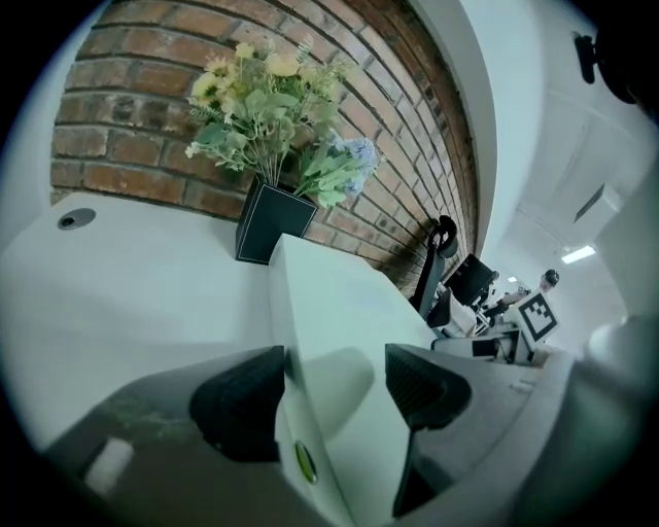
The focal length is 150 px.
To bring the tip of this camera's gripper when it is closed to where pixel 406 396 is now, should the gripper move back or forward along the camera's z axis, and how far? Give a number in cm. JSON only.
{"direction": "back", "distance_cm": 5.1}

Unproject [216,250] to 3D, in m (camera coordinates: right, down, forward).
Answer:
(-0.174, -0.022, 0.198)

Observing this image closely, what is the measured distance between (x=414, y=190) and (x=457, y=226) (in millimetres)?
706

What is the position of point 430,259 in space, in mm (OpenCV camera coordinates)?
(351, -20, 509)

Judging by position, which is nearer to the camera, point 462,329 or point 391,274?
point 391,274

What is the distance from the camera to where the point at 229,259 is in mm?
199

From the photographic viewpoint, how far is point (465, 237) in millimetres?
1154

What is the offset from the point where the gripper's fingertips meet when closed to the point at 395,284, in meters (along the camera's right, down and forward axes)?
(0.378, 0.067, 0.816)

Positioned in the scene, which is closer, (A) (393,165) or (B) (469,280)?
(A) (393,165)

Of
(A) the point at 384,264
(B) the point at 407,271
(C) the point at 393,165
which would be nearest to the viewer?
(C) the point at 393,165

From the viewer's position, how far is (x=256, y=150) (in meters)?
0.17

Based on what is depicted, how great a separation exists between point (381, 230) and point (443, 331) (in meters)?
0.82

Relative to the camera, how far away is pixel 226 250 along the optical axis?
20.9cm

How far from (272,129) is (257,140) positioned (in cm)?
2.8

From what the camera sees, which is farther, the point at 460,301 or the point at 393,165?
the point at 460,301

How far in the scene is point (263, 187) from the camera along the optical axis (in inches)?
6.34

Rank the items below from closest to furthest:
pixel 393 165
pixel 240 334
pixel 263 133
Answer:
pixel 240 334 < pixel 263 133 < pixel 393 165

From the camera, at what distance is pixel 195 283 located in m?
0.14

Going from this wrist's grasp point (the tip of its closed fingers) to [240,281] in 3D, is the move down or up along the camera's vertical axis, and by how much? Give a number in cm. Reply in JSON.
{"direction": "up", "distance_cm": 3.2}

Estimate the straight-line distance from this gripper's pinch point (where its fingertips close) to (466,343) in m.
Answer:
0.15

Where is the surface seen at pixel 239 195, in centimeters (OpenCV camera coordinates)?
(-18.1, -13.5, 25.5)

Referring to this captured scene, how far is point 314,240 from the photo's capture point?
420 millimetres

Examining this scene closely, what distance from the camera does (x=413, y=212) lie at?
21.89 inches

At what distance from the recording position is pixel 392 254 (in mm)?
677

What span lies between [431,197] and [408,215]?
0.494 ft

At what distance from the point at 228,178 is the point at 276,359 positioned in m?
0.30

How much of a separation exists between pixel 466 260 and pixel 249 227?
6.198 feet
